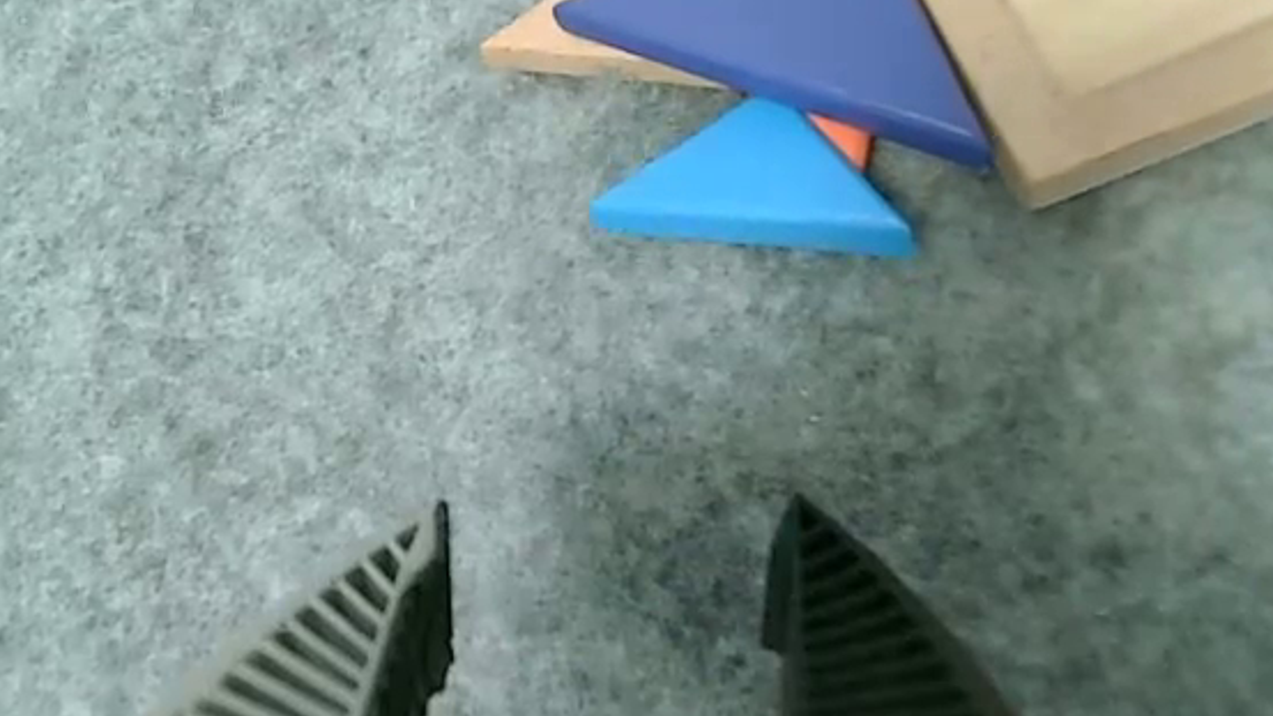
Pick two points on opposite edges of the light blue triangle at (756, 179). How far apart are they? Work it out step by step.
True size ≈ 2.0 cm
Edges: (751, 242), (763, 100)
Apparent size = √((763 - 751)² + (242 - 100)²) = 143 px
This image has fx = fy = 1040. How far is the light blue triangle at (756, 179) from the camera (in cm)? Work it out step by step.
Depth = focal length × true size / apparent size = 1040 × 2.0 / 143 = 14.5 cm
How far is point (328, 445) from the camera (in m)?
0.160
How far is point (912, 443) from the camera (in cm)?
13.5
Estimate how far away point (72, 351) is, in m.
0.179
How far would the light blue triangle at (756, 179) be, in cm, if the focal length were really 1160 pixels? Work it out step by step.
Depth = focal length × true size / apparent size = 1160 × 2.0 / 143 = 16.2 cm
